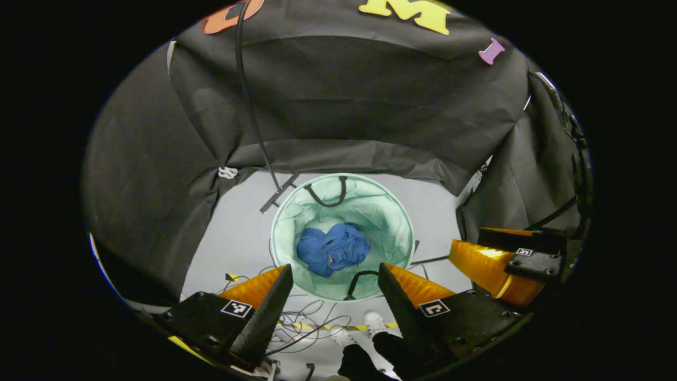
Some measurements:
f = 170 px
How far is the spot at pixel (337,231) from me, looking through this camera? 492 millimeters.
Measured from the camera, is the spot at pixel (410,242) farther than the spot at pixel (397,99)? No.
The spot at pixel (424,292) vs the spot at pixel (451,279), which is nearer the lens? The spot at pixel (424,292).
Find the depth of the spot at pixel (459,97). 482 millimeters.
How far do you reckon the spot at pixel (381,120) is from the spot at pixel (459,97)? 391 millimeters.
Measure the spot at pixel (397,99) to the spot at pixel (424,292), straight line. 680 millimeters.
depth of the spot at pixel (381,120) 632 millimeters.
Using depth, how far is the spot at pixel (451,279) from the spot at pixel (410,242)? 664 millimeters.
